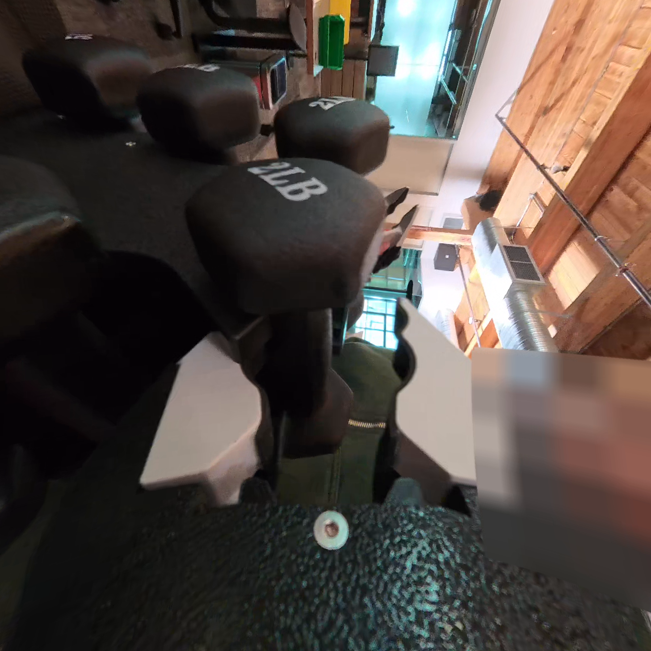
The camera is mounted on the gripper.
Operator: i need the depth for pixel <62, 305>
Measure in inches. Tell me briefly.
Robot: The camera sees pixel <62, 305> at a depth of 3.0 inches.
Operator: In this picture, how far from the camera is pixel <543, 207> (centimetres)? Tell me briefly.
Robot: Along the camera's viewing axis, pixel <543, 207> is 403.5 centimetres out.
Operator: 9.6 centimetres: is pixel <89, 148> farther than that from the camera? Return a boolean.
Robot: True
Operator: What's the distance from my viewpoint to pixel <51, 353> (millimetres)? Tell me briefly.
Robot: Pixel <51, 353> sits 91 millimetres from the camera.
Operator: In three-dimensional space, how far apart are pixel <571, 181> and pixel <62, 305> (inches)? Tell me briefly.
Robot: From pixel <571, 181> to pixel <62, 305> it is 166.2 inches.
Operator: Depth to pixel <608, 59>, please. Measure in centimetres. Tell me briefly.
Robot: The distance from the camera to pixel <608, 59> is 318.0 centimetres.
